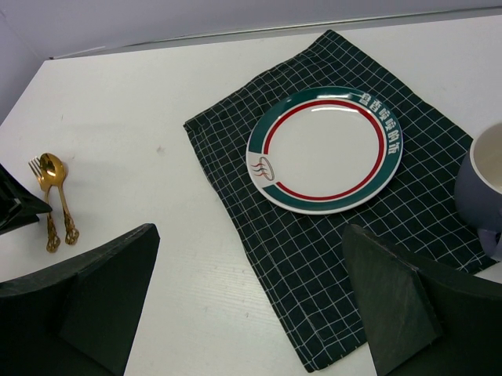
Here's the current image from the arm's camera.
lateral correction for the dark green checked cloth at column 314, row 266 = right
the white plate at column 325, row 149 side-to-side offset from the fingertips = 4.0 in right
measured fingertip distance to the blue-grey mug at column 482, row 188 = 8.7 in
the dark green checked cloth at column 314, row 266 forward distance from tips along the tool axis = 3.2 in
